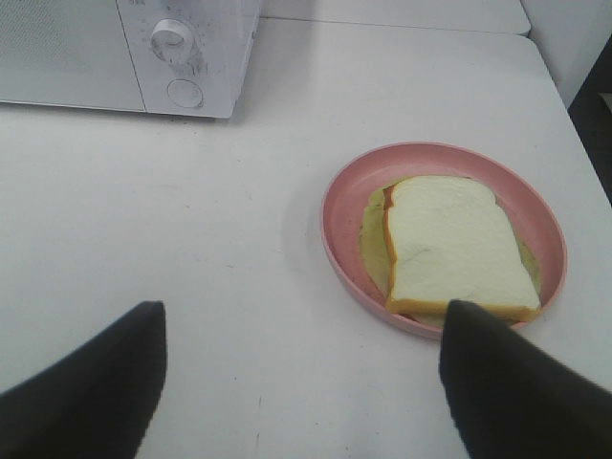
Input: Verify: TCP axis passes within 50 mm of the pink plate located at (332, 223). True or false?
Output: False.
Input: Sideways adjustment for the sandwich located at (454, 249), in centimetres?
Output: Approximately 12.1 cm right.
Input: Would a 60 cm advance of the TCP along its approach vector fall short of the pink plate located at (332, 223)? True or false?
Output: False.
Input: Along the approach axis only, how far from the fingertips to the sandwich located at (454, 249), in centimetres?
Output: 23.6 cm along the approach axis.
